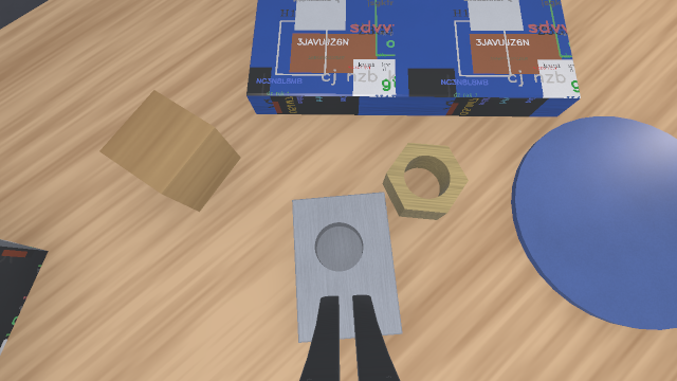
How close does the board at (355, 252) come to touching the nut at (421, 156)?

around 0.4 cm

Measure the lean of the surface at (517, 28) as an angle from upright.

around 90 deg

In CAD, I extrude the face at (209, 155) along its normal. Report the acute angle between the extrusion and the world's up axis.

around 90 deg

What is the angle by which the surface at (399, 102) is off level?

around 89 deg

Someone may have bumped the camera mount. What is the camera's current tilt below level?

around 74 deg

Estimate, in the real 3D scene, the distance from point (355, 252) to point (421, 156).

around 5.4 cm

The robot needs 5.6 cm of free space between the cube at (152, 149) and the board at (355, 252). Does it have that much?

no

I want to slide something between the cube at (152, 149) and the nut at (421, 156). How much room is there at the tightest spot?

around 7.5 cm

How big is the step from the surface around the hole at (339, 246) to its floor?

around 1.0 cm

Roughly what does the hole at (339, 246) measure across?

around 2.1 cm

